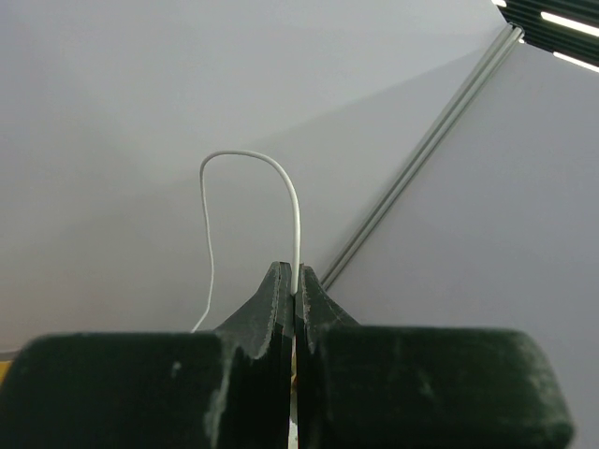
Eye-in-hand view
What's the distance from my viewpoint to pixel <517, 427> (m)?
0.03 m
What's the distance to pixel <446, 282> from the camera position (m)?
0.82 m
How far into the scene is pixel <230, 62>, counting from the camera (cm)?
52 cm
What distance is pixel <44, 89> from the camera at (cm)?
42 cm
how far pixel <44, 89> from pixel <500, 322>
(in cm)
85 cm
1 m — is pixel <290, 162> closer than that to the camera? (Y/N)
Y
